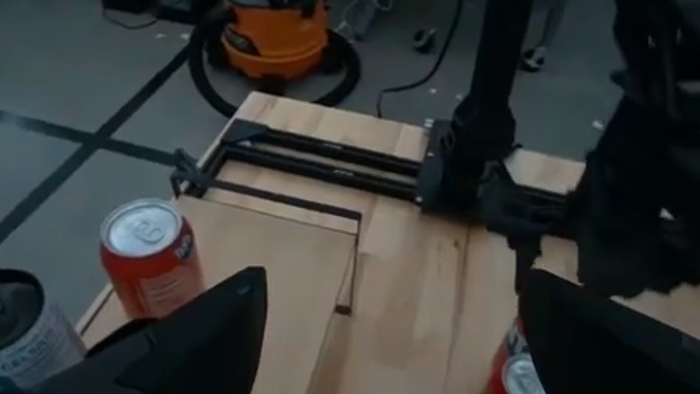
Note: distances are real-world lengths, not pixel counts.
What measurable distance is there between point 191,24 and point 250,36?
793mm

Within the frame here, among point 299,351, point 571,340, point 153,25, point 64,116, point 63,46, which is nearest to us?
point 571,340

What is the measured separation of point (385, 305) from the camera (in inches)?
24.98

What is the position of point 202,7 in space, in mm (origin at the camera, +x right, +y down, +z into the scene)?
(-842, -1081, 2897)

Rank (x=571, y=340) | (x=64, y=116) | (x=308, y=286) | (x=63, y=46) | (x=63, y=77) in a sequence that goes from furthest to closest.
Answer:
(x=63, y=46) > (x=63, y=77) > (x=64, y=116) > (x=308, y=286) > (x=571, y=340)

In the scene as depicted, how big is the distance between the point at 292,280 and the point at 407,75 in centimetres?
234.6

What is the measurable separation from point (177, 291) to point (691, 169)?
1.160 ft

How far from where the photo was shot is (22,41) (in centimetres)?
262.7

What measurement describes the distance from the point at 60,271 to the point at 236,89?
1129 millimetres

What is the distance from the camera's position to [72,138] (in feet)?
6.906

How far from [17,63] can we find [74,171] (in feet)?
3.043

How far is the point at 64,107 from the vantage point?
2.258 m

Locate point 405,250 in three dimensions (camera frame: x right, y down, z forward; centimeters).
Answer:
(7.7, 7.5, 69.9)

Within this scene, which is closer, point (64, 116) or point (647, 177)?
point (647, 177)

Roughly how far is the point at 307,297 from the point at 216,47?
2.212 m

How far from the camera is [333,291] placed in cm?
47.2

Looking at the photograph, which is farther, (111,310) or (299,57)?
(299,57)

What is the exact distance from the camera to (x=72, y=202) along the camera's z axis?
1855 mm

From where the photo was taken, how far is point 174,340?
7.1 cm

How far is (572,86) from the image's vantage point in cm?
265.6

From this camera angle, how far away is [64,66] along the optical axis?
2.481m

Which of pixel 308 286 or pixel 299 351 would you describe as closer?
pixel 299 351

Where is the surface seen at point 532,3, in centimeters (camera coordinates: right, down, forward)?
(19.7, -20.8, 54.7)
